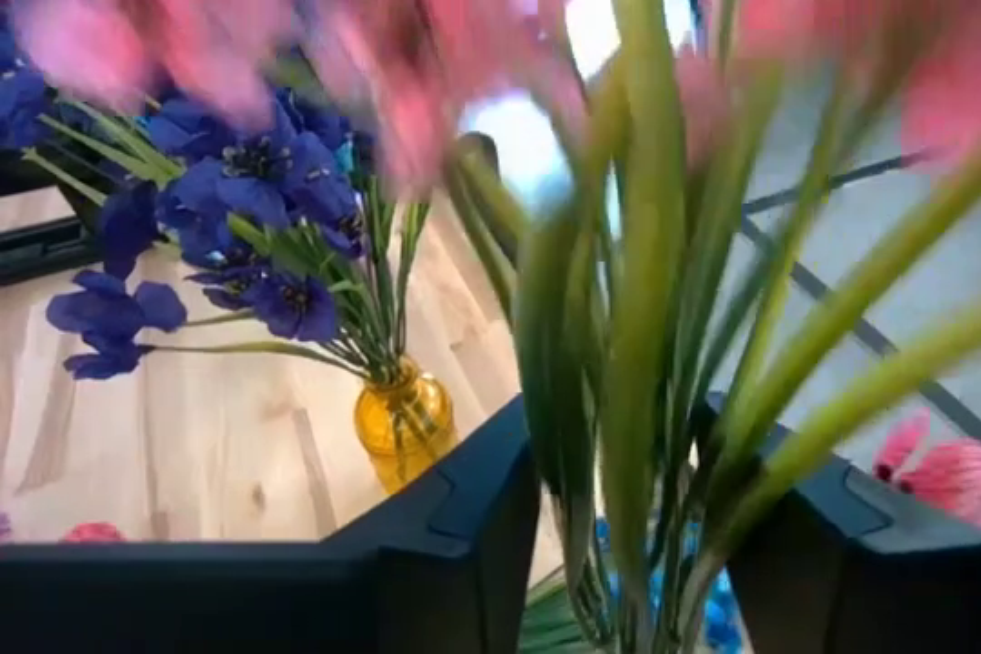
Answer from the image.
> With two side-by-side cameras at this spot, which would have the bigger pixel offset between views: the yellow vase or the purple flower at pixel (293, 300)?
the purple flower
> Is 'go right' good advice for getting the gripper to the yellow vase, judging by the camera view?
no
> If I tell someone to run a cable straight from the camera to one object, which needs more cable, the yellow vase or the purple flower at pixel (293, 300)?
the yellow vase
> Could the gripper sweep through the whole left half of the photo and hit the purple flower at pixel (293, 300)?
yes
> If the purple flower at pixel (293, 300) were dragged vertically to the bottom of the photo, would the bottom-right quarter contain it?
no
